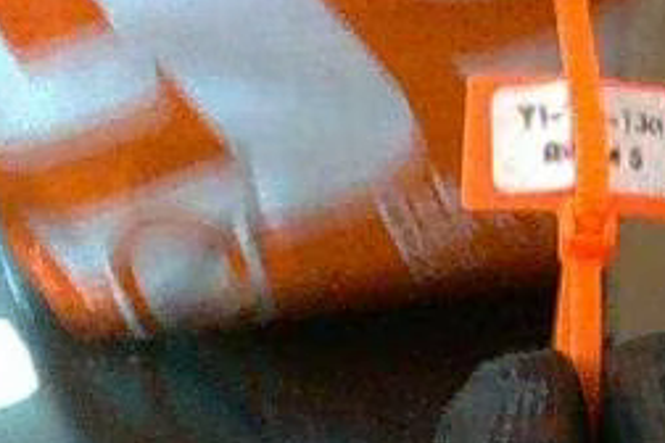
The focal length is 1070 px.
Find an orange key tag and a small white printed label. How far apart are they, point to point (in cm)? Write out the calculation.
Orange key tag: at (584, 148), depth ≈ 12.1 cm
Small white printed label: at (647, 122), depth ≈ 12.6 cm
Offset in the image plane ≈ 0.9 cm
Depth offset = 12.6 - 12.1 = 0.5 cm
Total distance = sqrt(offset in the image plane^2 + depth offset^2) = sqrt(0.9^2 + 0.5^2) = 1.0 cm
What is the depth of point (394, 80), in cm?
38.2
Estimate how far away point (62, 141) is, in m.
0.40
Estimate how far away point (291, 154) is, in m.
0.40
